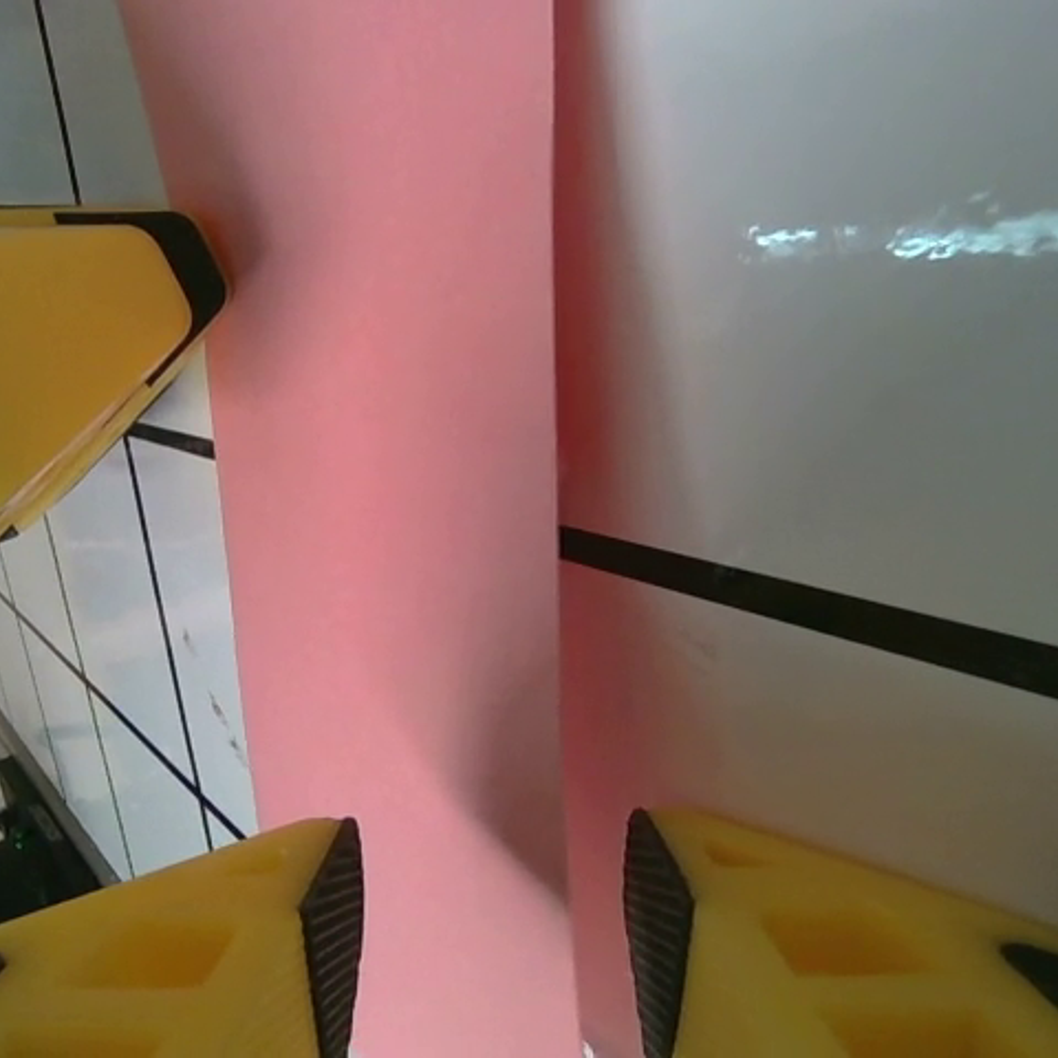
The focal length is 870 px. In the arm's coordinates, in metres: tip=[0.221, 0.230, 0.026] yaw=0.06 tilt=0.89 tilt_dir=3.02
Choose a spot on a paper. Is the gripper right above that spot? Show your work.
Paper: pixel (389, 441)
Spot straight below the gripper: (601, 798)
Gap right in the image ≈ -0.037 m
Gap up in the image ≈ 0.038 m
Image right, in the arm's axes = (cos(yaw), sin(yaw)) = (cos(0.06), sin(0.06)) = (0.998, 0.060)
Image up, in the arm's axes = (-sin(yaw), cos(yaw)) = (-0.060, 0.998)
Move = gap right × image right + gap up × image up = -0.037 × (0.998, 0.060) + 0.038 × (-0.060, 0.998) = (-0.039, 0.036) m
Target = tip + move = (0.221, 0.230) + (-0.039, 0.036) = (0.182, 0.266) m
Length of the move = √((-0.039)² + 0.036²) = 0.053 m
Lined up (within 0.02 m)? 0.053 ≥ 0.02, so no
